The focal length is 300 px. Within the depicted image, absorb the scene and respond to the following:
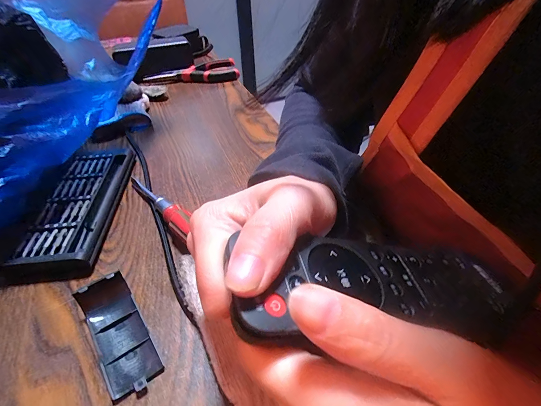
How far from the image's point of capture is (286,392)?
0.301 feet

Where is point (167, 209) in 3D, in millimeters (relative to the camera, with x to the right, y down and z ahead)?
(-86, 5, 247)

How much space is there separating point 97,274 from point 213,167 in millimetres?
156

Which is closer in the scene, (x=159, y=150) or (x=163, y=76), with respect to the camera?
(x=159, y=150)

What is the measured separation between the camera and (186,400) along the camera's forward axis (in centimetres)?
16.1

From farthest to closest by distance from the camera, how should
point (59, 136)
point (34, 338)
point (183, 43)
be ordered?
1. point (183, 43)
2. point (59, 136)
3. point (34, 338)

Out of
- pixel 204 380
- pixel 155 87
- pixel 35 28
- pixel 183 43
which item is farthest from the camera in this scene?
pixel 183 43

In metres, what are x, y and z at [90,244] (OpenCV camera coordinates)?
(-0.142, 0.032, 0.235)

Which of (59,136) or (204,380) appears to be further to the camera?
(59,136)

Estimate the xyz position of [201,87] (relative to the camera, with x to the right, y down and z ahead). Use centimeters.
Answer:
(-11.3, -18.8, 49.0)

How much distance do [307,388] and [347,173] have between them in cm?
13.1

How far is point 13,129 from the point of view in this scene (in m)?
0.215

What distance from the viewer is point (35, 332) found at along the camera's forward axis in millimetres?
193

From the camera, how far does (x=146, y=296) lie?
0.209 meters

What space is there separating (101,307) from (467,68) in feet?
0.816

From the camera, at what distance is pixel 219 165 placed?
1.089ft

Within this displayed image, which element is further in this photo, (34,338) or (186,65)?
(186,65)

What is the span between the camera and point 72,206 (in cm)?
25.8

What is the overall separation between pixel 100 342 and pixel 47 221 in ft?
0.406

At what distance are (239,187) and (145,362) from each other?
0.579 ft

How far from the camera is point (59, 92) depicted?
0.783 ft

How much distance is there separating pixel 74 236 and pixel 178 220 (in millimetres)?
84

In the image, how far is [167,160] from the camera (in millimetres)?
335
